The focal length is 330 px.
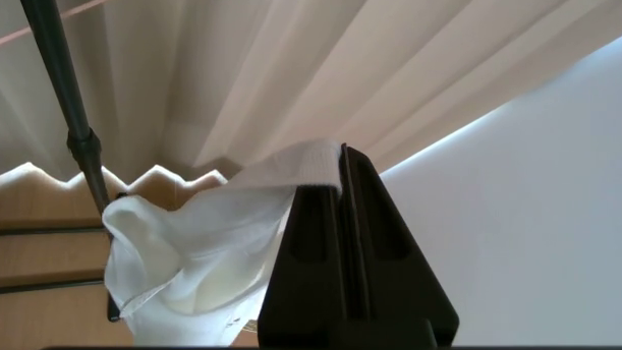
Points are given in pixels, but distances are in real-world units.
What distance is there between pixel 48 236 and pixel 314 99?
927mm

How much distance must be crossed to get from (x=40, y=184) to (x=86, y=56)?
27.00 inches

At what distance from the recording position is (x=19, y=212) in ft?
3.294

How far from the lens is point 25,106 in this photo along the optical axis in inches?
27.49

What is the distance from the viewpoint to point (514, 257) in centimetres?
93.1

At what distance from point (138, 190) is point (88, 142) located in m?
0.860

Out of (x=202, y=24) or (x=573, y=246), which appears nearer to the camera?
(x=202, y=24)

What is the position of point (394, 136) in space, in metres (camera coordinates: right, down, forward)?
(0.268, -0.122, 1.058)

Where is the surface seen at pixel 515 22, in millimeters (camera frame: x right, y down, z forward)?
(385, -287, 612)

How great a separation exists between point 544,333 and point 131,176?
1.301 meters

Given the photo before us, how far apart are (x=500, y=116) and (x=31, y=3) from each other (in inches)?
40.74

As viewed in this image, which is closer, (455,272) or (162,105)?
(162,105)

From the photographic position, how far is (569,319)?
2.610ft

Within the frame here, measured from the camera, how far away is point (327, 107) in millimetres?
852

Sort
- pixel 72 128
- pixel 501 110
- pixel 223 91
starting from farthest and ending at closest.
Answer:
pixel 501 110 → pixel 223 91 → pixel 72 128

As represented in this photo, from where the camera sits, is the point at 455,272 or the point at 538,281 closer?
the point at 538,281

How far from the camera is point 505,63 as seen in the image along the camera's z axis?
28.80 inches

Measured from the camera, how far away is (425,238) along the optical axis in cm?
122.9

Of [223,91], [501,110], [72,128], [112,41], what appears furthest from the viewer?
[501,110]

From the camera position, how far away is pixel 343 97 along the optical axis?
2.670 ft

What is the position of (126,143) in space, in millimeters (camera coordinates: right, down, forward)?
(-503, -85, 900)

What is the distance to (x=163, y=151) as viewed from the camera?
108.7 cm

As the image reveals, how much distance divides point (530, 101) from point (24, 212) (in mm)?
1502
